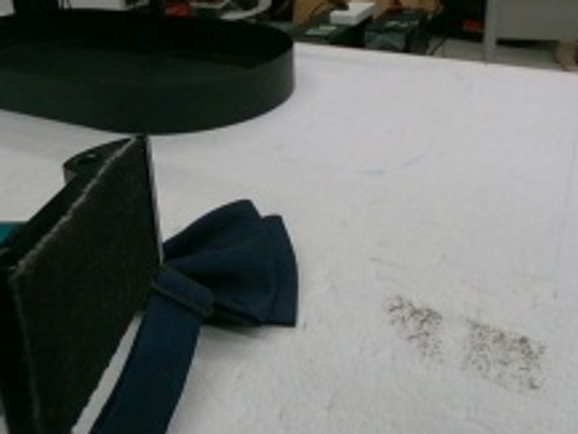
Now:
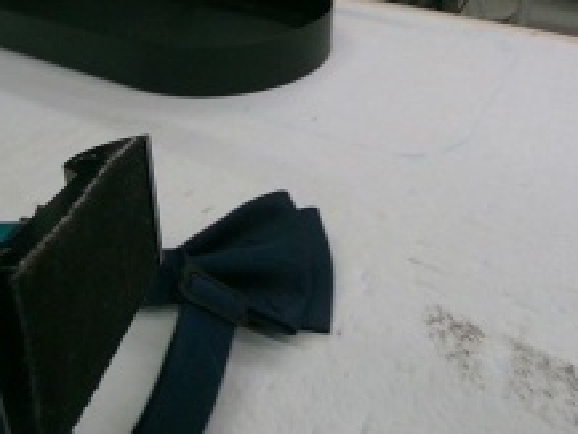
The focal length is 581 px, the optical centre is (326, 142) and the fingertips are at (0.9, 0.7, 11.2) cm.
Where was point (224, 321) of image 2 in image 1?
[191, 311]
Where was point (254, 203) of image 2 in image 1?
[220, 211]
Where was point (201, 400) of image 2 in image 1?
[169, 385]
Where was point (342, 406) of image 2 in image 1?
[308, 387]
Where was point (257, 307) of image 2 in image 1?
[223, 302]
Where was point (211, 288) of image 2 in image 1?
[180, 280]
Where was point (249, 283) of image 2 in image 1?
[217, 282]
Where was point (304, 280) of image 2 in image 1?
[270, 279]
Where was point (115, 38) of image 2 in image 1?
[86, 82]
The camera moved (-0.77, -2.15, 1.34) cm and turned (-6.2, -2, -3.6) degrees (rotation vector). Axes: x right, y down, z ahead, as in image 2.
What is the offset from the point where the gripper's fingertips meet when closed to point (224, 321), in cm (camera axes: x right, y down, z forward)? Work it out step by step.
Same point in image 1: (191, 311)
Lens distortion: small
Corrected for the turn = (191, 311) rotated by (6.2, 2, 3.6) degrees = (207, 236)
Parallax in y = 236 − 321 = -85 px
Pixels from centre = 236 − 142 = 94 px
Depth = (focal length × move down − pixels from centre × move ahead) / parallax = (581 × (-2.15) − 94 × 1.34) / (-85) = (-1249.15 − 125.96) / (-85) = -1375.11 / (-85) = 16.2 cm
Right of the camera = (x − centre x) × depth / focal length = (224 − 326) × 16.2 / 581 = -2.8 cm
Down from the camera = (y − centre y) × depth / focal length = (321 − 142) × 16.2 / 581 = 5.0 cm
Offset = (right, down, depth) − fingertips = (-2.8, 5.0, 16.2) − (0.9, 0.7, 11.2) = (-3.7, 4.3, 5.0) cm
Would the fingertips close on that exact spot? no
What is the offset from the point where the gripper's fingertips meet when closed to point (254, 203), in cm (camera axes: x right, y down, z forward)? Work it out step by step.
Same point in image 1: (220, 211)
Lens distortion: small
Corrected for the turn = (220, 211) rotated by (6.2, 2, 3.6) degrees = (239, 142)
Parallax in y = 142 − 203 = -61 px
Pixels from centre = 142 − 142 = 0 px
Depth = (focal length × move down − pixels from centre × move ahead) / parallax = (581 × (-2.15) − 0 × 1.34) / (-61) = (-1249.15 − 0) / (-61) = -1249.15 / (-61) = 20.5 cm
Right of the camera = (x − centre x) × depth / focal length = (254 − 326) × 20.5 / 581 = -2.5 cm
Down from the camera = (y − centre y) × depth / focal length = (203 − 142) × 20.5 / 581 = 2.2 cm
Offset = (right, down, depth) − fingertips = (-2.5, 2.2, 20.5) − (0.9, 0.7, 11.2) = (-3.4, 1.5, 9.3) cm
Would the fingertips close on that exact spot? no
